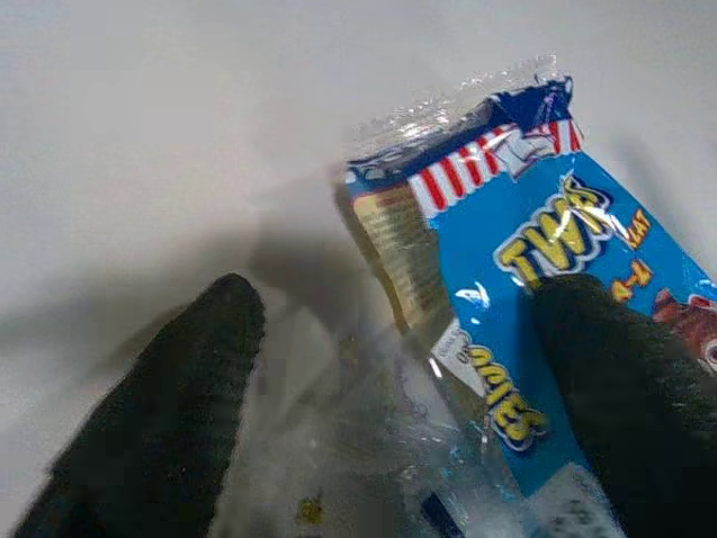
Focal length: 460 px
Report the depth value at the wrapper located at 528,258. Report lengths in meters.
0.101 meters.

What depth does the camera see the spot at 193,313 at in meters?
Its depth is about 0.077 meters.

Which is closer to the camera if you compare the spot at 155,380 and the spot at 444,412?
The spot at 155,380, it seems.

Length of the straight line joining the spot at 193,313 and the wrapper located at 528,258 in meters?
~0.071 meters

Estimate the distance from the camera to the spot at 277,430. Report lengths in meters.
Roughly 0.101 meters from the viewpoint.

distance camera the spot at 370,188
Report lengths in meters.
Roughly 0.108 meters.

What is the distance between the camera and the spot at 361,360 in meters?
The depth is 0.111 meters.

How far from the camera would you say the spot at 390,270 is in meters?
Approximately 0.107 meters.

